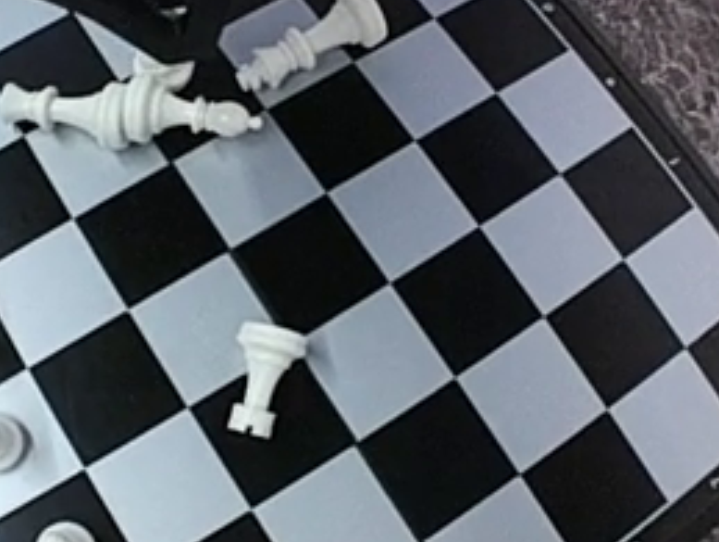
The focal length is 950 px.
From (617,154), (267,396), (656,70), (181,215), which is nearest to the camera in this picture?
(267,396)

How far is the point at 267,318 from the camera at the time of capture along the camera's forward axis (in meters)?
0.256

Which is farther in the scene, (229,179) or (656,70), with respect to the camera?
(656,70)

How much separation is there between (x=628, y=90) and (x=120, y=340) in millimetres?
174

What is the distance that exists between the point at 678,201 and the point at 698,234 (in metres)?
0.012

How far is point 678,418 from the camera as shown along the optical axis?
0.261 metres

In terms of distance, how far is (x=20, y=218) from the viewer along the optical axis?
0.256m

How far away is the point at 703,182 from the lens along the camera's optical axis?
0.939 feet

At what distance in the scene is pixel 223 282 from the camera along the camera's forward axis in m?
0.257

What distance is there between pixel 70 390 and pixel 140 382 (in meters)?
0.019

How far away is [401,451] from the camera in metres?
0.249

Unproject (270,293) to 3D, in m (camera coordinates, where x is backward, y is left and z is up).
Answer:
(-0.258, 0.024, -0.006)

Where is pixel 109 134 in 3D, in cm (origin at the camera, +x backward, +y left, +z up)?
(-25.6, 6.9, 3.8)

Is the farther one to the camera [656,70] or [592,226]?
[656,70]

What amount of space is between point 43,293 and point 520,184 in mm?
140

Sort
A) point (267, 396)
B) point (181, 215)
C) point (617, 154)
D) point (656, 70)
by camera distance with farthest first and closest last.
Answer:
point (656, 70) → point (617, 154) → point (181, 215) → point (267, 396)

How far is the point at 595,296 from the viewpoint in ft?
0.884

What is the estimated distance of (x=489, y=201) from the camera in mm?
275

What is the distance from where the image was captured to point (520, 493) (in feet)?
0.816

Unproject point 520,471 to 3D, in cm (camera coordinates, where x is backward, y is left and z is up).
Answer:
(-25.1, -4.4, -5.3)

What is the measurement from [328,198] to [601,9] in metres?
0.131

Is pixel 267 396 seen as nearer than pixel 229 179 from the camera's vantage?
Yes
